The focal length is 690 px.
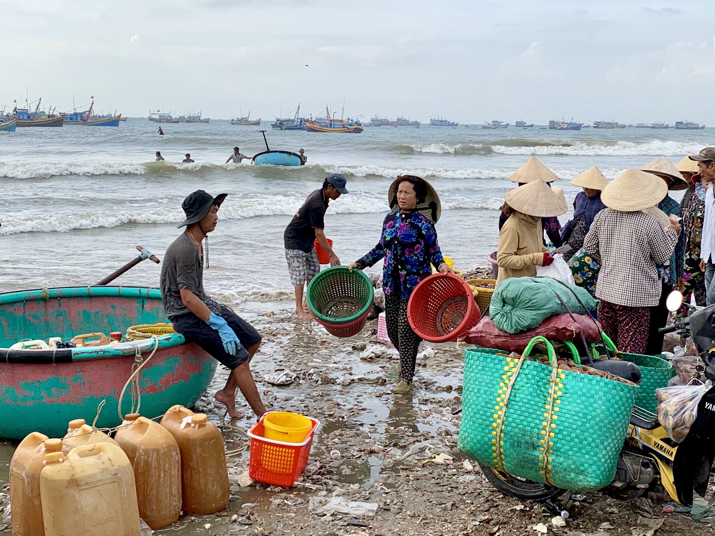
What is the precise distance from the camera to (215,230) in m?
15.7

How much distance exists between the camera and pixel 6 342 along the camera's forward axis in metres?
6.20

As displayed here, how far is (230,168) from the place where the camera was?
29.8 m

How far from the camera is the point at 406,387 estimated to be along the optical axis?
20.2 feet

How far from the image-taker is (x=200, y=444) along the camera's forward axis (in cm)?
396

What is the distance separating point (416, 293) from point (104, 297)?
9.80ft

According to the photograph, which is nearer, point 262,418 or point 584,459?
point 584,459

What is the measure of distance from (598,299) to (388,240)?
5.83ft

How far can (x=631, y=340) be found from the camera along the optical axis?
5.38m

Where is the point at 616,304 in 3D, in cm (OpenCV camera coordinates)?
(201, 29, 534)

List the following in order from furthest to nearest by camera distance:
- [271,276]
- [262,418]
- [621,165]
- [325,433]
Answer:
[621,165] > [271,276] > [325,433] > [262,418]

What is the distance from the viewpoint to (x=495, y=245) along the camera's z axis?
47.3 ft

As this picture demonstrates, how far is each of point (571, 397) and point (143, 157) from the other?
35266 millimetres

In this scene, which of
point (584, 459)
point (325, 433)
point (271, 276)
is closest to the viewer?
point (584, 459)

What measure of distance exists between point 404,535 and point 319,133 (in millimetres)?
68274

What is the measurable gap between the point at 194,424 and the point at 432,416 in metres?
2.29

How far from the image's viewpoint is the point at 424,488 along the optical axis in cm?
435

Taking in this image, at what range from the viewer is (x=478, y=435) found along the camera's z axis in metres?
3.51

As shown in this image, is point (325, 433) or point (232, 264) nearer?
point (325, 433)

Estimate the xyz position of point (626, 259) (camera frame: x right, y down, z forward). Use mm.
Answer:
(2047, -65, 5230)

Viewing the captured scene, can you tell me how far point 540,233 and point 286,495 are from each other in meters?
3.25

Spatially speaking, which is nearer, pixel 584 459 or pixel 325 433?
pixel 584 459

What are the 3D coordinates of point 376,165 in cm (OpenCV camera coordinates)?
(100, -548, 3672)
